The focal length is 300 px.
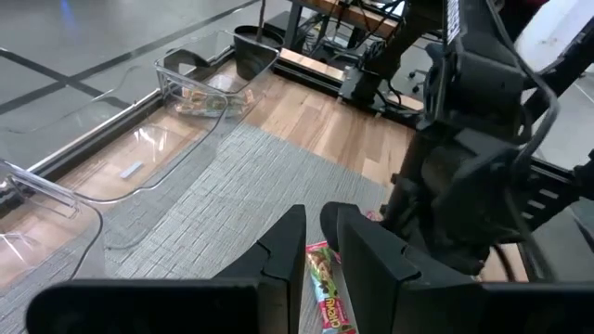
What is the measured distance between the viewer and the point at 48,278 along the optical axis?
321mm

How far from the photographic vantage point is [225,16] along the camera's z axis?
10.829 feet

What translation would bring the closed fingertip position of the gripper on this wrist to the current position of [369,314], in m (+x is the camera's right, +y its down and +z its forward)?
(0.008, 0.018, -0.034)

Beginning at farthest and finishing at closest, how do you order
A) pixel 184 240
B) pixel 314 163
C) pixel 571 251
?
1. pixel 571 251
2. pixel 314 163
3. pixel 184 240

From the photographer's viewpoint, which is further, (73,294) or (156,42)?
(156,42)

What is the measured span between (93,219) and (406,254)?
1.409 feet

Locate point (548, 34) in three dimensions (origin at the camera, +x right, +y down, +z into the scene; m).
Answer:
(3.083, -1.673, 3.681)

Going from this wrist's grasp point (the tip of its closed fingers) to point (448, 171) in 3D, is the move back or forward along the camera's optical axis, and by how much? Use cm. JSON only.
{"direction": "forward", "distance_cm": 10.4}

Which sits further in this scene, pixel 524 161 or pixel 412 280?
pixel 524 161

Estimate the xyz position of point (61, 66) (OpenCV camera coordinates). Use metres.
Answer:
(-1.589, -0.692, 1.986)

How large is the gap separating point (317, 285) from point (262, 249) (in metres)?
0.33

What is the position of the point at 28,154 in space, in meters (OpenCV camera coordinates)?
(-0.379, -0.021, 0.415)

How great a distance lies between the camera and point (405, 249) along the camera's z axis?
0.07m

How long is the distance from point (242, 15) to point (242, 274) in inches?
151.48

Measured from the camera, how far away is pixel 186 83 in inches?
19.35

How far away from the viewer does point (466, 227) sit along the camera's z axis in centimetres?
22.2

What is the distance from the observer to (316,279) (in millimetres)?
382

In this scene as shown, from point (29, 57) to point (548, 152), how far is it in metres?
4.04

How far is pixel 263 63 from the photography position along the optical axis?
69.3 cm

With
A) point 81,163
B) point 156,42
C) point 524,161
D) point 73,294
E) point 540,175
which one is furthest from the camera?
point 156,42

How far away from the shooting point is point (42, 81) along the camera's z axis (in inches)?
72.27

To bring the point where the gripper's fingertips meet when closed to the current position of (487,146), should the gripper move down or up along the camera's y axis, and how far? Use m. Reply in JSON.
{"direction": "up", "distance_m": 0.036}

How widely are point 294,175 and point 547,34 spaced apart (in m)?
4.73

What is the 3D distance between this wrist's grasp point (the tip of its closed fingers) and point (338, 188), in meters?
0.43

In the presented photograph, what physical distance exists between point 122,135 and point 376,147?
49.5cm

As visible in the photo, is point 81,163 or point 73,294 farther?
point 81,163

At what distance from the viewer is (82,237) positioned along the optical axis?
0.36 meters
